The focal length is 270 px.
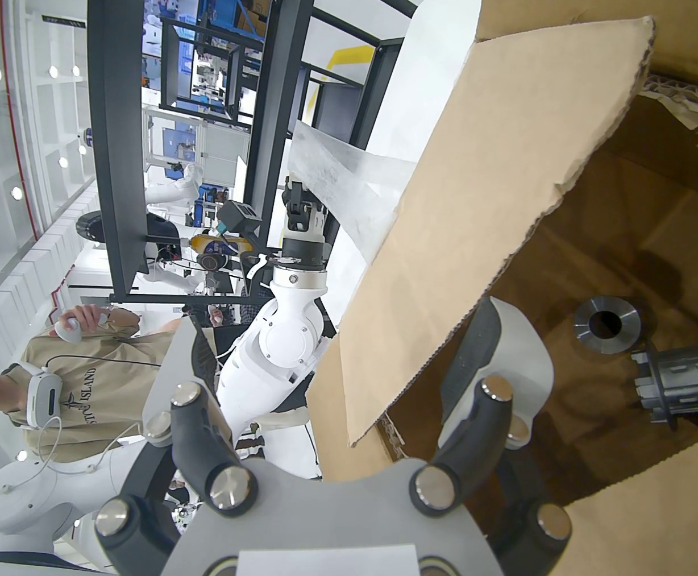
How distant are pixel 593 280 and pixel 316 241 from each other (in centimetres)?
28.8

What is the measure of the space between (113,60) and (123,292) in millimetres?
503

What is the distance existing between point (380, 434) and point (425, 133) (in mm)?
403

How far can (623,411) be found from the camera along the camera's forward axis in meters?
0.199

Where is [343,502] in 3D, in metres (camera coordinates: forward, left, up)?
(0.056, 0.001, -0.045)

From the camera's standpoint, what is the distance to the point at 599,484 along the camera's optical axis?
20.6 centimetres

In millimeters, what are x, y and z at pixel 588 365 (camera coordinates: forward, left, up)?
(221, -199, -66)

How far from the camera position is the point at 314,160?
283mm

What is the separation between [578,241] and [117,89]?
2.636ft

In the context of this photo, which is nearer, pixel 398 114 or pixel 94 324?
pixel 398 114

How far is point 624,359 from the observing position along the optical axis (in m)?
0.200

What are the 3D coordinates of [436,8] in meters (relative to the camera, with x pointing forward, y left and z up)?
(0.380, -0.129, 0.412)

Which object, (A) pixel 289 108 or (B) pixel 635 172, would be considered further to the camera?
(A) pixel 289 108

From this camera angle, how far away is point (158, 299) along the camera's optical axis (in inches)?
27.86

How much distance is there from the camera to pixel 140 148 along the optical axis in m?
0.715

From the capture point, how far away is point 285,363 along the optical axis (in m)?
0.353

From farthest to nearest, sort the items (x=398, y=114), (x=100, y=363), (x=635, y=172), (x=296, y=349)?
(x=100, y=363), (x=398, y=114), (x=296, y=349), (x=635, y=172)

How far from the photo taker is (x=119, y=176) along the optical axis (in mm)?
577

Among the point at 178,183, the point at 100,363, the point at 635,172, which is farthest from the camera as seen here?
the point at 178,183

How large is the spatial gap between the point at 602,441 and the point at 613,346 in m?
0.088

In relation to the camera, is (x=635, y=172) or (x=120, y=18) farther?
(x=120, y=18)

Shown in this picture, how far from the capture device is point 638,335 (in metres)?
0.175

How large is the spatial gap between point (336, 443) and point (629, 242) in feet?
0.998
